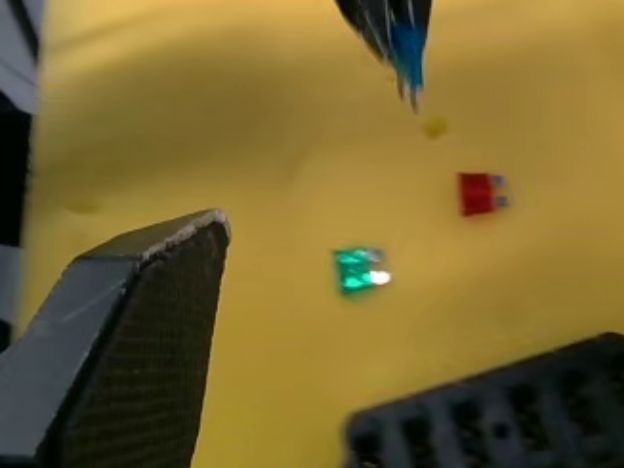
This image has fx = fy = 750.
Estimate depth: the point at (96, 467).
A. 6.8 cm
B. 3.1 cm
A.

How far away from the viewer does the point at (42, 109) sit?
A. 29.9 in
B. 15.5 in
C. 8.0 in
B.

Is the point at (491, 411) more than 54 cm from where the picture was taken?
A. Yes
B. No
B.

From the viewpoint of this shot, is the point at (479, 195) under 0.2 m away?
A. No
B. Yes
A.

